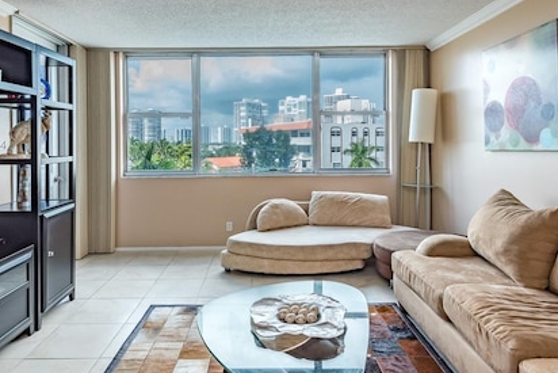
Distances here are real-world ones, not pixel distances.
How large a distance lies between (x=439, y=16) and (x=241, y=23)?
184 centimetres

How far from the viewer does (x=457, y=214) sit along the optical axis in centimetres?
459

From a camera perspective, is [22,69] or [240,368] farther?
[22,69]

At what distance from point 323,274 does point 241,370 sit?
2.44 metres

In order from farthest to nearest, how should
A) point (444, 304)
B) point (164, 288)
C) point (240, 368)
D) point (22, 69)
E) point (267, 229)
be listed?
point (267, 229), point (164, 288), point (22, 69), point (444, 304), point (240, 368)

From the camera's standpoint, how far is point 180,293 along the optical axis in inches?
148

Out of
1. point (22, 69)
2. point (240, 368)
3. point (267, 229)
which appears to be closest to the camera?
point (240, 368)

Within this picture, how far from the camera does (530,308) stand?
2.25 m

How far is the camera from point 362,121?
17.5ft

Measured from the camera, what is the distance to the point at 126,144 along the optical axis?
204 inches

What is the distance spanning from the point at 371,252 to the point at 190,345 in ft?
6.93

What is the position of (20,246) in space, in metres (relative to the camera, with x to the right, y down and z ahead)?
(-1.76, 0.40, 2.86)

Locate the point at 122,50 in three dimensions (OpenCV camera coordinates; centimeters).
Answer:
(-190, -164, 490)

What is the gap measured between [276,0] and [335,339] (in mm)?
2486

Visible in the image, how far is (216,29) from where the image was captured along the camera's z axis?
13.2ft

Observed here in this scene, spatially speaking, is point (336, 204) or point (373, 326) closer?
point (373, 326)

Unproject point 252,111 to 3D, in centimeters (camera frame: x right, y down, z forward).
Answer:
(-34, -95, 524)

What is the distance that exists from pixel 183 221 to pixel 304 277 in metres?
1.76

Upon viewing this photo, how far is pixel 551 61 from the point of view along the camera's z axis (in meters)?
2.91

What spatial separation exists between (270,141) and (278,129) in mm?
185

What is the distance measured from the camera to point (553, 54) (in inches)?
114

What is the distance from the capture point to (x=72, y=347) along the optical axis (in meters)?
2.78

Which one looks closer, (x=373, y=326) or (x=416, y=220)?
(x=373, y=326)
